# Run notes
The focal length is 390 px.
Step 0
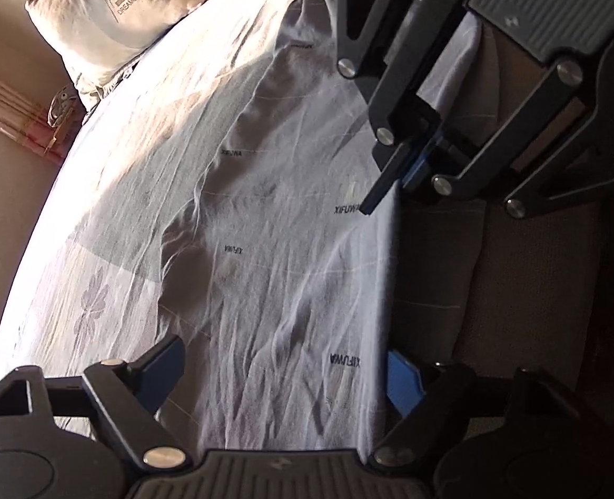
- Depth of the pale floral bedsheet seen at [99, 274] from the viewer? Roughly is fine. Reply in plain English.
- The depth at the pale floral bedsheet seen at [99, 274] is 44 centimeters.
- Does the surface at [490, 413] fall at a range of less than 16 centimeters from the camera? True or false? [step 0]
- True
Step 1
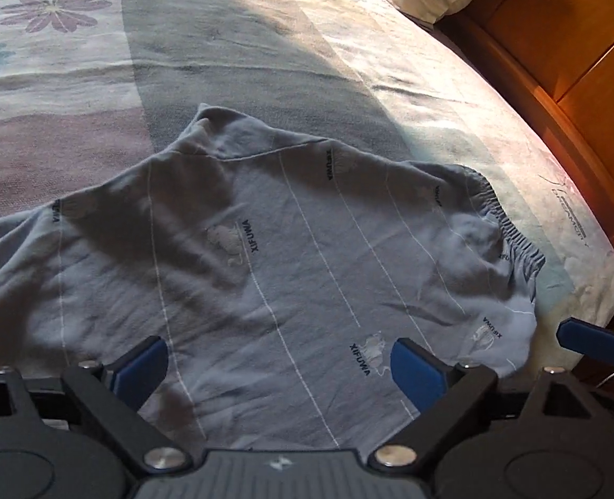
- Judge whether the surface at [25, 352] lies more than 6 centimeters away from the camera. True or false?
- True
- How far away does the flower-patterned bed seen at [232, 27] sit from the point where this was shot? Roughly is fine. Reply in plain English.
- The range from the camera to the flower-patterned bed seen at [232, 27] is 35 centimeters.
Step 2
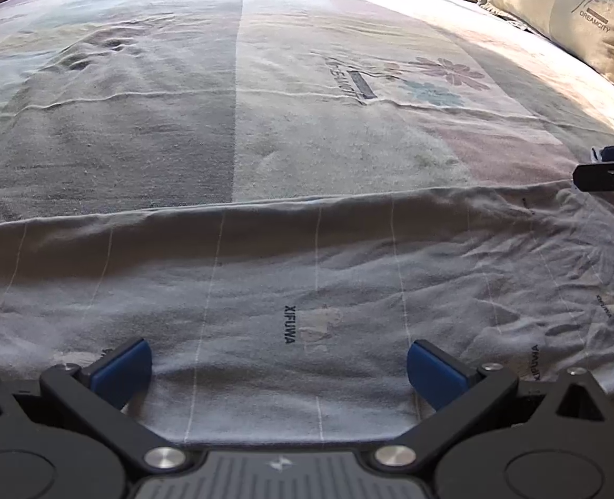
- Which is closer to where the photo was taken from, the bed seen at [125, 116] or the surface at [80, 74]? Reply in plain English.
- Measured from the camera, the closer of the bed seen at [125, 116] and the surface at [80, 74] is the bed seen at [125, 116].
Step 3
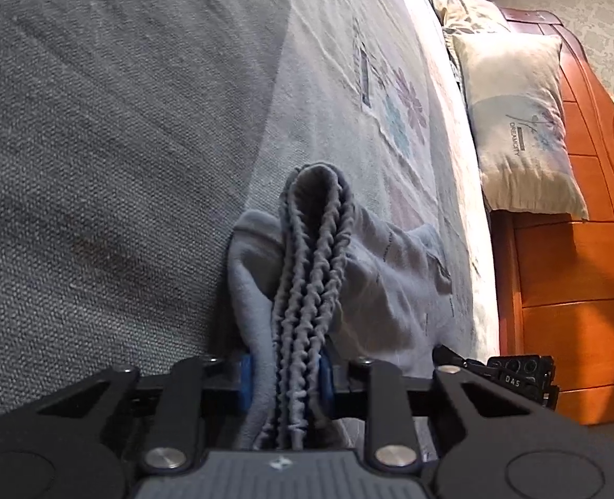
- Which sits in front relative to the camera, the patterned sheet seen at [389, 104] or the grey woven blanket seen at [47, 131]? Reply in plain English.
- Depth-wise, of the patterned sheet seen at [389, 104] and the grey woven blanket seen at [47, 131], the nearer is the grey woven blanket.
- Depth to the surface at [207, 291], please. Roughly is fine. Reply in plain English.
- The surface at [207, 291] appears at a camera distance of 13 centimeters.
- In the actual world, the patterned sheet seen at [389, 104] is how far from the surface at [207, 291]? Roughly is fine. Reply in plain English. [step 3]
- The straight-line distance between the patterned sheet seen at [389, 104] and the surface at [207, 291] is 32 centimeters.
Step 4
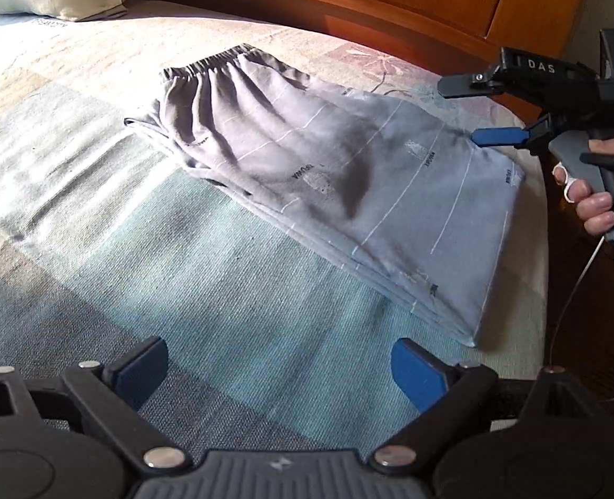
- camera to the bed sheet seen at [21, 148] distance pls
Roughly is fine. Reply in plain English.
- The distance between the camera and the bed sheet seen at [21, 148] comes out to 28 centimeters.
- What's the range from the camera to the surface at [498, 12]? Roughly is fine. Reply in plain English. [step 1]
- From the lens, the surface at [498, 12] is about 70 centimeters away.
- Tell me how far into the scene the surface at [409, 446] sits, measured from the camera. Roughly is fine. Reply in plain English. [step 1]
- The range from the camera to the surface at [409, 446] is 6 centimeters.
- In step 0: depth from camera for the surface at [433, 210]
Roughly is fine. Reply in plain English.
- The surface at [433, 210] sits 17 centimeters from the camera.
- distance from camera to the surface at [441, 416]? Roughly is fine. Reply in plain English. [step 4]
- As far as I can tell, the surface at [441, 416] is 7 centimeters from the camera.
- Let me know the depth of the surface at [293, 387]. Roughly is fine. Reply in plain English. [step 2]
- The distance between the lens and the surface at [293, 387] is 15 centimeters.
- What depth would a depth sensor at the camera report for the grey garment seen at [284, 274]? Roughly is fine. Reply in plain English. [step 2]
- Looking through the camera, the grey garment seen at [284, 274] is about 18 centimeters away.
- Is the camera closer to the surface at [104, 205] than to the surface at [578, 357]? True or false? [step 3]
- True
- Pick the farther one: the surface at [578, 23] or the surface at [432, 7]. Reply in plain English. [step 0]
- Between the surface at [578, 23] and the surface at [432, 7], the greater distance from the camera belongs to the surface at [432, 7].
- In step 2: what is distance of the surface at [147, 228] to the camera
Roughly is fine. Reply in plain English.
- Relative to the camera, the surface at [147, 228] sits at a depth of 18 centimeters.
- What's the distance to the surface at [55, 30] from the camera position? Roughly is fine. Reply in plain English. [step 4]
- Relative to the camera, the surface at [55, 30] sits at a depth of 45 centimeters.
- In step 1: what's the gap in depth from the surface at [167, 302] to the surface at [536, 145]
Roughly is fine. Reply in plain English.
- Seen from the camera, the surface at [536, 145] lies further off than the surface at [167, 302] by about 45 centimeters.
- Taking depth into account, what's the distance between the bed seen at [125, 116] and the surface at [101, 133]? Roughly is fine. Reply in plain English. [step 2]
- The bed seen at [125, 116] and the surface at [101, 133] sit about 3 centimeters from each other.
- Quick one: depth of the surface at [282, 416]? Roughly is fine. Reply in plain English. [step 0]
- The range from the camera to the surface at [282, 416] is 18 centimeters.
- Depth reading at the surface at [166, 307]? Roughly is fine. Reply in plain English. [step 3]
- The depth at the surface at [166, 307] is 12 centimeters.
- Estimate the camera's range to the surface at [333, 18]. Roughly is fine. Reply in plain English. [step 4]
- The surface at [333, 18] has a depth from the camera of 52 centimeters.
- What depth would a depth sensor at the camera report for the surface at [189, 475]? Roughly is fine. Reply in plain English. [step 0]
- The depth at the surface at [189, 475] is 5 centimeters.
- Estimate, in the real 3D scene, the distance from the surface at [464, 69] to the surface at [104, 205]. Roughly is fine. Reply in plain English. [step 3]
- The vector from the surface at [464, 69] to the surface at [104, 205] has a length of 135 centimeters.
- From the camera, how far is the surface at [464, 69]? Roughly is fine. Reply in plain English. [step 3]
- From where the picture was taken, the surface at [464, 69] is about 116 centimeters away.
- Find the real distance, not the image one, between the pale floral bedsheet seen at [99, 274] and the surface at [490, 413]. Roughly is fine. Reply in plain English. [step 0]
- The distance of the pale floral bedsheet seen at [99, 274] from the surface at [490, 413] is about 47 centimeters.
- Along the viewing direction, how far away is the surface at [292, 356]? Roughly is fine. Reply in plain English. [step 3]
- The camera sees the surface at [292, 356] at a depth of 12 centimeters.
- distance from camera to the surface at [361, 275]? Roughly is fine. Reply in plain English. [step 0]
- Measured from the camera, the surface at [361, 275] is 18 centimeters away.
